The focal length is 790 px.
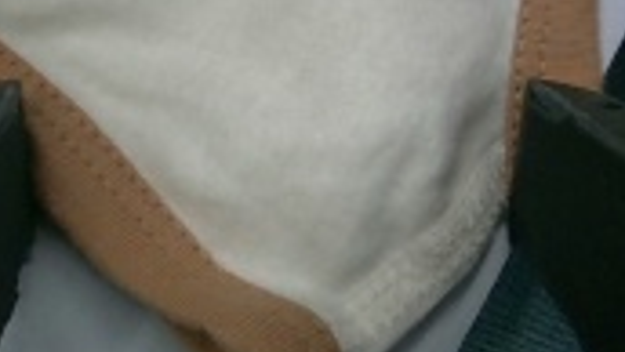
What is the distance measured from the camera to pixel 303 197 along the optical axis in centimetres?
10.5

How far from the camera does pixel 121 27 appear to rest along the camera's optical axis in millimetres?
110

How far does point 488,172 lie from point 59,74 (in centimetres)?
6.1

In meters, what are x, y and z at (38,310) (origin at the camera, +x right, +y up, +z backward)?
(-0.035, -0.017, -0.099)

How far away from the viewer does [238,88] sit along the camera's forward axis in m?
0.109

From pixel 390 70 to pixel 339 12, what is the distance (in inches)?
0.45

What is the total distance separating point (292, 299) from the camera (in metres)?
0.101

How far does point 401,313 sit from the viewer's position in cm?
10.6

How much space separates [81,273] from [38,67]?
2.9 cm

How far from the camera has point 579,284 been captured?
8.8 centimetres

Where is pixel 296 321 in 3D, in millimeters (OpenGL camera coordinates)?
(-2, -17, -96)

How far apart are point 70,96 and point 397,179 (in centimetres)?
4.6

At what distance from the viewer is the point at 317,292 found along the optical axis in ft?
0.340

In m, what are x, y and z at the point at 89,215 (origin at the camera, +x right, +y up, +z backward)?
(-0.028, -0.005, -0.097)

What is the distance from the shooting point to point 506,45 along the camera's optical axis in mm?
116

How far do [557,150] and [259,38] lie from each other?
0.044 meters

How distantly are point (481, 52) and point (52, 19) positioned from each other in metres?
0.061

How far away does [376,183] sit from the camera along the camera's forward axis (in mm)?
107
